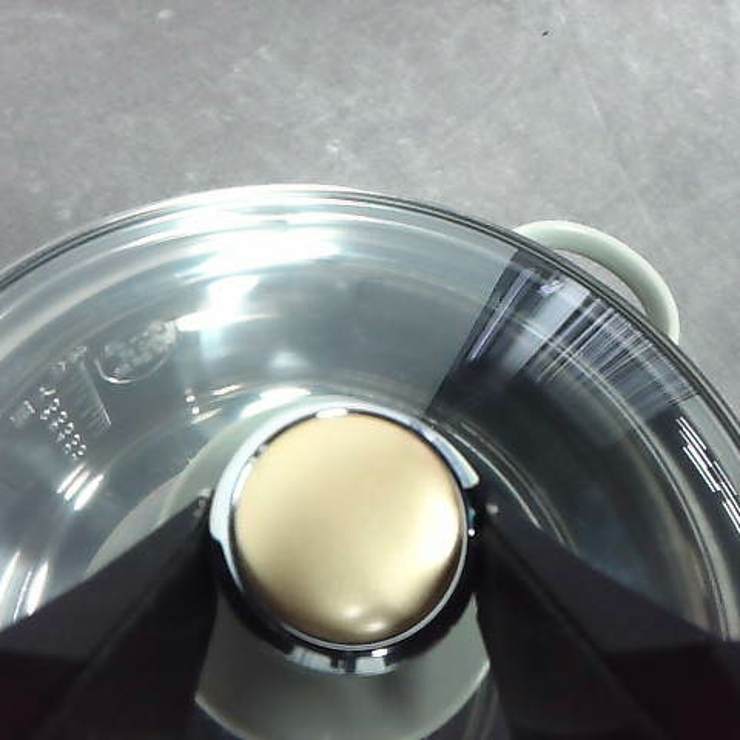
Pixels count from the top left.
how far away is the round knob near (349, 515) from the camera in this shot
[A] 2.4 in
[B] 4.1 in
B

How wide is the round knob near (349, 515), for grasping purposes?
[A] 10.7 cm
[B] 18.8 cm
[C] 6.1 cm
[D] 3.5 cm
D

